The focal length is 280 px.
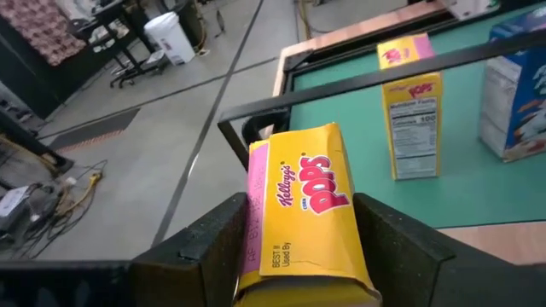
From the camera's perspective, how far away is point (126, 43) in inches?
165.63

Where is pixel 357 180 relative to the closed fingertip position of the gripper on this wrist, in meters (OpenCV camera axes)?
(0.082, 0.008, 0.200)

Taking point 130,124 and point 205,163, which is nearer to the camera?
point 205,163

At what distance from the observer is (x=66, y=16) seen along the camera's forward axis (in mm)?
4557

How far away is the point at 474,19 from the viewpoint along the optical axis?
0.425 m

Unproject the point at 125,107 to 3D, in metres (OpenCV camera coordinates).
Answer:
(-1.868, -0.602, 3.428)

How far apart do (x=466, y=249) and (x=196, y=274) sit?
0.197ft

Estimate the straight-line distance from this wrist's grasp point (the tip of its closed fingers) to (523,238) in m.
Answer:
0.164

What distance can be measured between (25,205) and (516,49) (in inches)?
126.60

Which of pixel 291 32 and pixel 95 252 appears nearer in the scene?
pixel 95 252

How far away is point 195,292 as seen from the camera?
5.5 centimetres

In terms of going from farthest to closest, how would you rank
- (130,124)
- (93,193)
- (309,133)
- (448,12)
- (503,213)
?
1. (130,124)
2. (93,193)
3. (448,12)
4. (503,213)
5. (309,133)

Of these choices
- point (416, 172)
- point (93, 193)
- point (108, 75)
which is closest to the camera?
point (416, 172)

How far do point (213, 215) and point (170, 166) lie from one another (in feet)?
7.222

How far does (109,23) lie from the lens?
355.0cm

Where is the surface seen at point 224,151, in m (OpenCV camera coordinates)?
(-0.364, -0.034, 1.988)

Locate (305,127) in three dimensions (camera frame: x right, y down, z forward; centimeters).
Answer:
(4.5, -4.2, 41.0)

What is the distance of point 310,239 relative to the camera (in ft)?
0.255

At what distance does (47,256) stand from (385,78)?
8.280 ft

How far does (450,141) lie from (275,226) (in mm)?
291

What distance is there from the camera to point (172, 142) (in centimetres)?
238.4

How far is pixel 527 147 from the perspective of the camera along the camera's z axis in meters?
0.246

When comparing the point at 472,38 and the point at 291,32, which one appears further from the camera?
the point at 291,32

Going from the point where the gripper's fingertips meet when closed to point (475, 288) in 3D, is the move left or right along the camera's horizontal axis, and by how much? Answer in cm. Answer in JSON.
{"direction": "right", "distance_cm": 2.5}

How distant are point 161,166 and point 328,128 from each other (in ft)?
7.453

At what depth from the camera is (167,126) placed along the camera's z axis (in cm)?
263.8

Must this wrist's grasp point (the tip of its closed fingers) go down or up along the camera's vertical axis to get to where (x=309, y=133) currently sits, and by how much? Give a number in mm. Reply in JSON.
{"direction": "up", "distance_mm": 28}
